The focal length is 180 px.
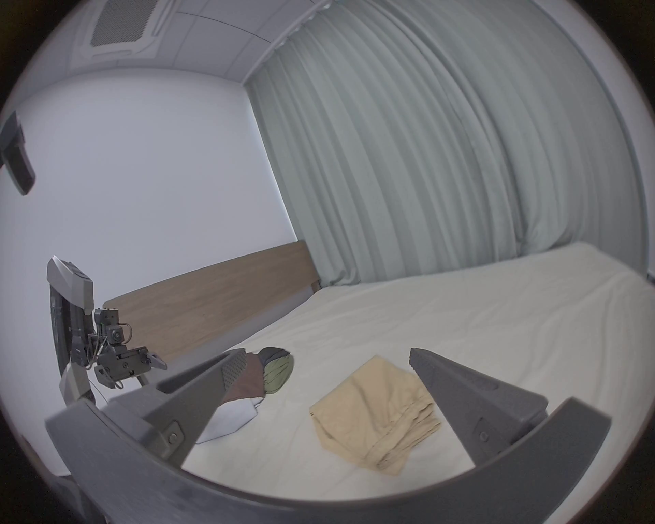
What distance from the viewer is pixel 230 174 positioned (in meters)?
1.221

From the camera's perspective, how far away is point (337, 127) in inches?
42.69

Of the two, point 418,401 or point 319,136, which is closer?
point 418,401

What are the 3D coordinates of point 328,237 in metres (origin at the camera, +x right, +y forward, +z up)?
(0.015, 1.429, 0.205)

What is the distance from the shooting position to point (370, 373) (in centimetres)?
41.2

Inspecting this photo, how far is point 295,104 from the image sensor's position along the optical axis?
119.0cm

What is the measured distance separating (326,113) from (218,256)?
130.4 centimetres

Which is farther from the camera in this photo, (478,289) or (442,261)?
(442,261)

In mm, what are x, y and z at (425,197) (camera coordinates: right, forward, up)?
(601, 951, 392)

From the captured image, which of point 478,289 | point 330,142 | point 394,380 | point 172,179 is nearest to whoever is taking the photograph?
point 394,380

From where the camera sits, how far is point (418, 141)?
85.9 centimetres

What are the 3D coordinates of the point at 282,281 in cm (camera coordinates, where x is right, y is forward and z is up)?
(-33.3, 133.1, -14.2)

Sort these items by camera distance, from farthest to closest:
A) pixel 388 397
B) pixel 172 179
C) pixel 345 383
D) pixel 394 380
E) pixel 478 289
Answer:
pixel 172 179, pixel 478 289, pixel 345 383, pixel 394 380, pixel 388 397

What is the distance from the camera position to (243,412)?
388 millimetres

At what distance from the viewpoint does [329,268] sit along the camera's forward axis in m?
1.489

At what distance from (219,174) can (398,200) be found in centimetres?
131.5

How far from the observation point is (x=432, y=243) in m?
1.023

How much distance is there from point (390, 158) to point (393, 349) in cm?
106.1

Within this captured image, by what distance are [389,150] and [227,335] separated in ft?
4.982

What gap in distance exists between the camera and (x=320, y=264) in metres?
1.516

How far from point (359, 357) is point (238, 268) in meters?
0.918

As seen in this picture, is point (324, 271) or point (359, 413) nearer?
point (359, 413)

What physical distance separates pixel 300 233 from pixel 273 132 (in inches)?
39.51
